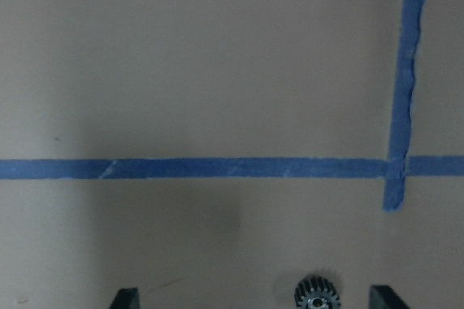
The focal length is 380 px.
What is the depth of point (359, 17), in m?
0.167
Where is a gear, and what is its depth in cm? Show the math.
Pixel: (316, 298)
Edge pixels: (297, 305), (338, 295)
Size in pixels = √((338 − 297)² + (305 − 295)²) = 42 px
Real size ≈ 2.1 cm
Depth = focal length × real size ÷ size in pixels = 380 × 2.1 ÷ 42 = 19.0 cm
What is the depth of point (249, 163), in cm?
18.3
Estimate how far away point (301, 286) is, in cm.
19.4
